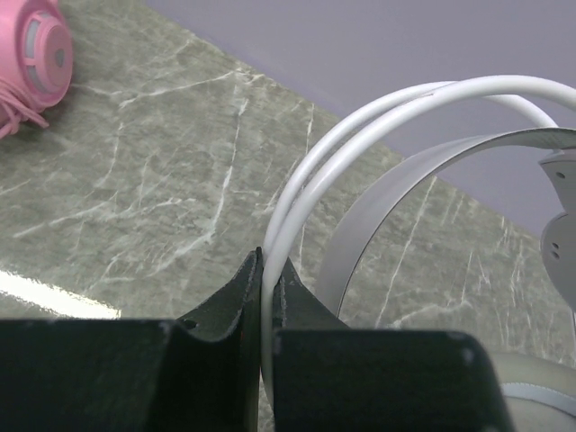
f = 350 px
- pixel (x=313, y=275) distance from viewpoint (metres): 0.43
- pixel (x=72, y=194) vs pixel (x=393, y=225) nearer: pixel (x=72, y=194)
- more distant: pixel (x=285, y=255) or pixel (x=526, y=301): pixel (x=526, y=301)
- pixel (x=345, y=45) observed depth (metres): 0.45
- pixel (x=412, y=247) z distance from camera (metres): 0.51
